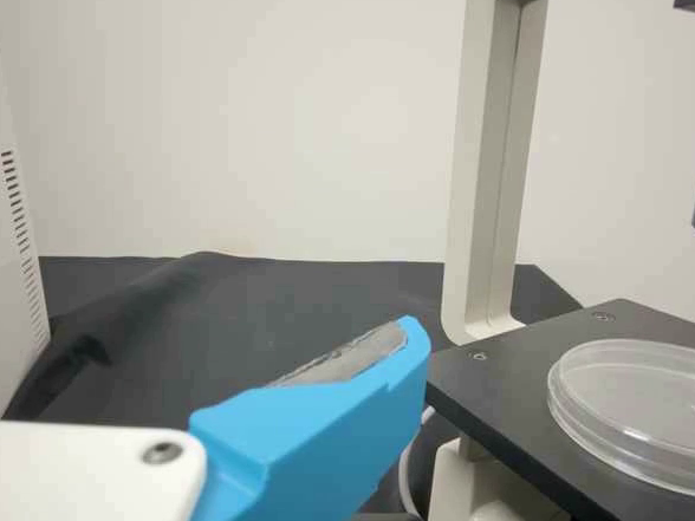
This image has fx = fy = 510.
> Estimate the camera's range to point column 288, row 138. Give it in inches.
38.8
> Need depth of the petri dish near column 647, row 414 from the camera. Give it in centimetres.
21.5
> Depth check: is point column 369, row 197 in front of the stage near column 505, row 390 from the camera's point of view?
Nope.
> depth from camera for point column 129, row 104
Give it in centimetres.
99.8
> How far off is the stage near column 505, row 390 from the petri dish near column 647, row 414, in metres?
0.056
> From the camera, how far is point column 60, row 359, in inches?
22.6
